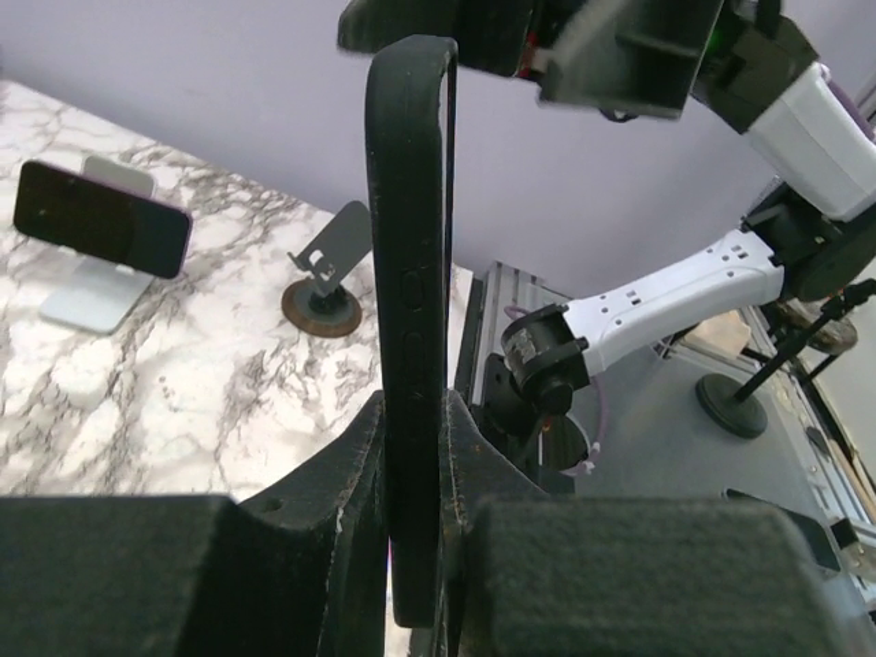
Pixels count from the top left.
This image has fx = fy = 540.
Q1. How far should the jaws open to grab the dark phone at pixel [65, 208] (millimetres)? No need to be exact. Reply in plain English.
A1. The width across the dark phone at pixel [65, 208] works out to 67 millimetres.

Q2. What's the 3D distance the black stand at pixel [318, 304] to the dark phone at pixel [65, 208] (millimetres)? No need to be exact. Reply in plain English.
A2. Between the black stand at pixel [318, 304] and the dark phone at pixel [65, 208], the distance is 255 millimetres.

